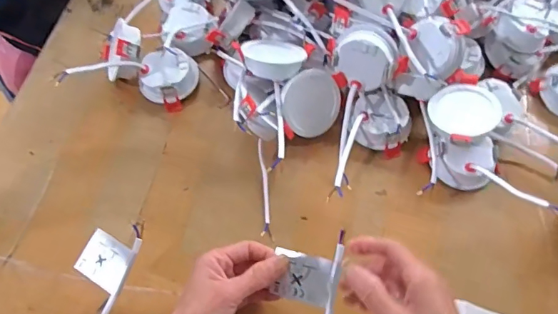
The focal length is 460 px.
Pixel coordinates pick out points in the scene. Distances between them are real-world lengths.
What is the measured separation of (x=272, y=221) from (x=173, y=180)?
0.398 ft

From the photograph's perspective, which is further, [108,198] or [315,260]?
[108,198]

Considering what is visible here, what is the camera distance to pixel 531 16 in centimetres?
56.3

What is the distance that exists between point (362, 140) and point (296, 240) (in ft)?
0.467

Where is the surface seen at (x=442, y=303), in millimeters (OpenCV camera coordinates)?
(116, 104, 328)

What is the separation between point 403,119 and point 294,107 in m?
0.123

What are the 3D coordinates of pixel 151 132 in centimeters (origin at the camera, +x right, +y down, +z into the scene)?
(-14.9, -2.9, 54.2)

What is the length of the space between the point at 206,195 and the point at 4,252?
208 millimetres

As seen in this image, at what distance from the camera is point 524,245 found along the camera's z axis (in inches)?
18.74

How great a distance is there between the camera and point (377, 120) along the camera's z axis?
51.5cm

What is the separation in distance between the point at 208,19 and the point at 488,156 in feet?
1.226

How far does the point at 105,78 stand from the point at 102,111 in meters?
0.044

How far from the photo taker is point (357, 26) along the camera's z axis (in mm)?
511

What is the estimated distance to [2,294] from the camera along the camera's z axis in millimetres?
445

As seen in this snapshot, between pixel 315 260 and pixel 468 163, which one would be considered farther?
pixel 468 163

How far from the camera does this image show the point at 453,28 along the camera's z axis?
51.1cm

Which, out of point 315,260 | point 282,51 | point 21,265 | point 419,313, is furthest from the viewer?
point 282,51

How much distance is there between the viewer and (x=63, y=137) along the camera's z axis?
537mm

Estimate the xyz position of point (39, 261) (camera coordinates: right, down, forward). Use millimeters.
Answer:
(-242, 105, 466)

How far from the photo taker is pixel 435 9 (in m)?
0.554

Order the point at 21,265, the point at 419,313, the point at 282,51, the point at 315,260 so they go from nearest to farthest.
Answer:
the point at 419,313
the point at 315,260
the point at 21,265
the point at 282,51

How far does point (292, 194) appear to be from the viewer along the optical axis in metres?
0.503

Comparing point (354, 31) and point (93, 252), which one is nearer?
point (93, 252)
